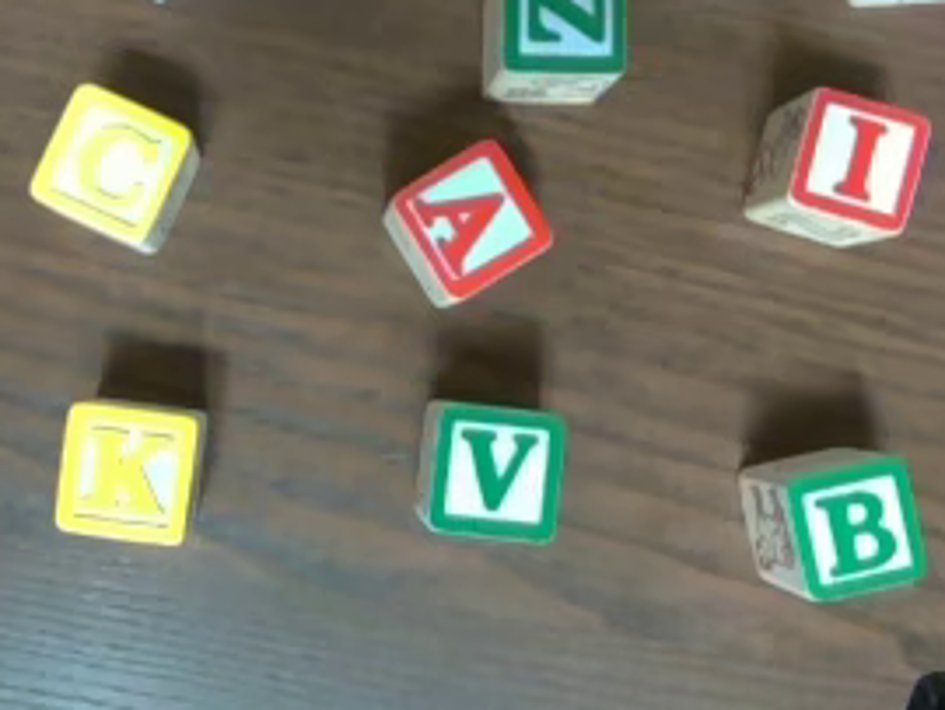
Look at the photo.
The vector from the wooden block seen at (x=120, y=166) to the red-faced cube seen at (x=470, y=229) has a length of 3in.
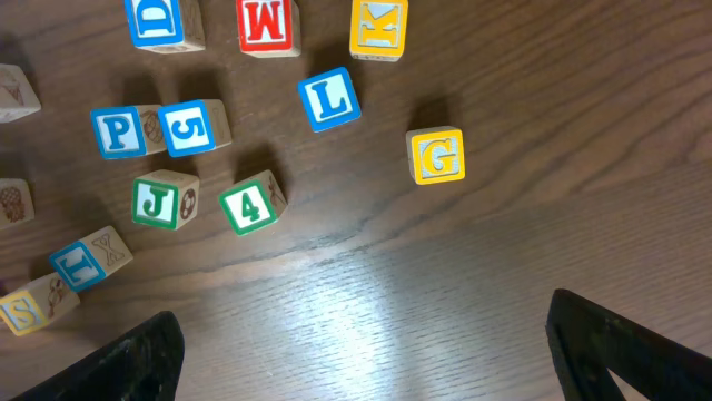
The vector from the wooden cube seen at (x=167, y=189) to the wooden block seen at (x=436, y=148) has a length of 7in.
